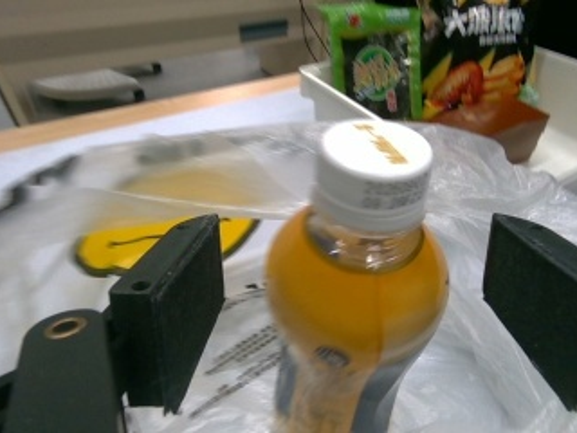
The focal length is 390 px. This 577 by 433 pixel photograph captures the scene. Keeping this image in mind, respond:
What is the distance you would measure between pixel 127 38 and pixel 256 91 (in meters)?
1.007

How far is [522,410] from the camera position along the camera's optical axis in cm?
20.2

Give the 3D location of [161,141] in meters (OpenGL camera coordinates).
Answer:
(-0.058, 0.035, -0.184)

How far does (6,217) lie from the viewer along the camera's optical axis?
169 mm

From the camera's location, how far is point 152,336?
0.062m

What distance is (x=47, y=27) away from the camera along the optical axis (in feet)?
3.927

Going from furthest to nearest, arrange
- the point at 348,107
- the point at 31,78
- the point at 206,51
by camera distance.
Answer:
the point at 206,51
the point at 31,78
the point at 348,107

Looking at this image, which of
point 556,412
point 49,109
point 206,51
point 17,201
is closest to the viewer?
point 17,201

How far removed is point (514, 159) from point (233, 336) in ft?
1.106

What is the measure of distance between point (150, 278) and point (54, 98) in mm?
1992

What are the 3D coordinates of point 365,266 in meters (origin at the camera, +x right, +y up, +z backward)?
(0.021, -0.013, -0.105)

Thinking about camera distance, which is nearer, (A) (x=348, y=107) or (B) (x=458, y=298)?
(B) (x=458, y=298)

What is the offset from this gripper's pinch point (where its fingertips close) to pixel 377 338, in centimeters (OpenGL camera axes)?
(0.7, -2.7, 0.6)

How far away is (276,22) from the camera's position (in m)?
1.530

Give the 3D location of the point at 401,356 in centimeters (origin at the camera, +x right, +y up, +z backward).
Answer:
(3.3, -4.1, -11.2)

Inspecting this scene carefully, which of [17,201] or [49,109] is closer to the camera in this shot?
[17,201]

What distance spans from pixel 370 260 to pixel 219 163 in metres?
0.101

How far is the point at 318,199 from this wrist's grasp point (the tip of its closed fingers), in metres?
0.017

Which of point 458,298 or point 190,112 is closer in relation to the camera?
point 458,298

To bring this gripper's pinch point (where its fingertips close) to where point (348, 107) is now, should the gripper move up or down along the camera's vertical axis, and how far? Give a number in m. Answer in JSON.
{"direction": "up", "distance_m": 0.098}

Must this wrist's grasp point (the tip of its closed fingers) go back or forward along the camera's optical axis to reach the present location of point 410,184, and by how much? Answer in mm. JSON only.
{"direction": "back", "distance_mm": 20}

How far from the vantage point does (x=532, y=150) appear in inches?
15.64

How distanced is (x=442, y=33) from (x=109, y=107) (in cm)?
174.5

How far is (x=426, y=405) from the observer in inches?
8.16

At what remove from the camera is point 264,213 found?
0.183 metres

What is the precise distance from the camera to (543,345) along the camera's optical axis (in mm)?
74

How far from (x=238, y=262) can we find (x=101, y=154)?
0.125 m
